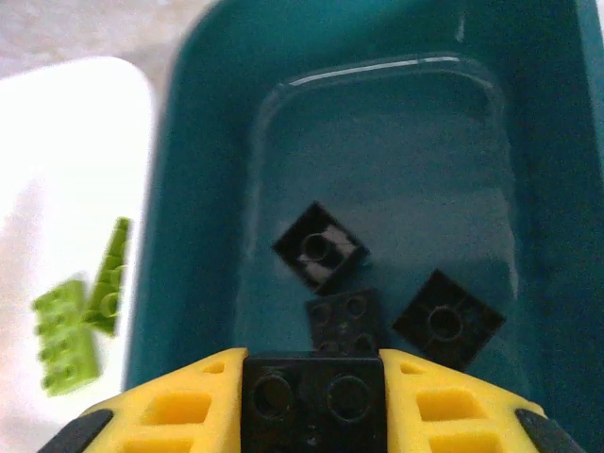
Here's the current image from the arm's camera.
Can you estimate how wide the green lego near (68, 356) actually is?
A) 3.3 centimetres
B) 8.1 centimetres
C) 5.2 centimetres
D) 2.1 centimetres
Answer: A
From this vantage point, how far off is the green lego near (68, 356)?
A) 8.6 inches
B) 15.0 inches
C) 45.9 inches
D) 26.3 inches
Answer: A
